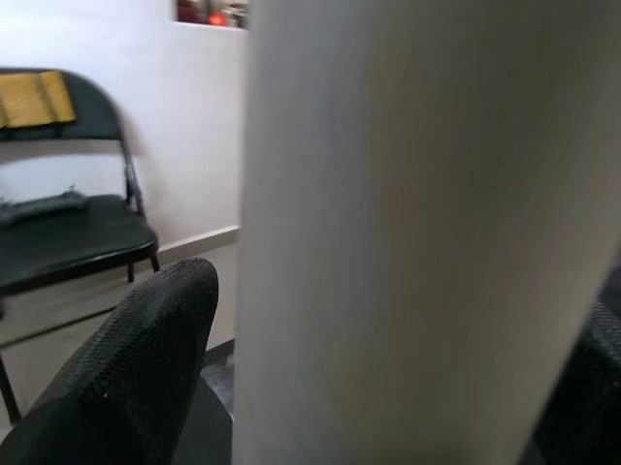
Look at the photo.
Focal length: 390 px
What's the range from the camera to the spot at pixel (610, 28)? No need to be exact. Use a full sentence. Looking through the camera, the spot at pixel (610, 28) is about 3 cm away.
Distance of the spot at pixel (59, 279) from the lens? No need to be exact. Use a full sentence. The camera is separated from the spot at pixel (59, 279) by 84 cm.
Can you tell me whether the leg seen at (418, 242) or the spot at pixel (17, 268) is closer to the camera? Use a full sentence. Comparing the leg seen at (418, 242) and the spot at pixel (17, 268), the smaller distance from the camera belongs to the leg seen at (418, 242).
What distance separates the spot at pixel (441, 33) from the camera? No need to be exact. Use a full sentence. From the viewpoint of this photo, the spot at pixel (441, 33) is 3 cm away.
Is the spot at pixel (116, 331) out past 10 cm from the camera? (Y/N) N.
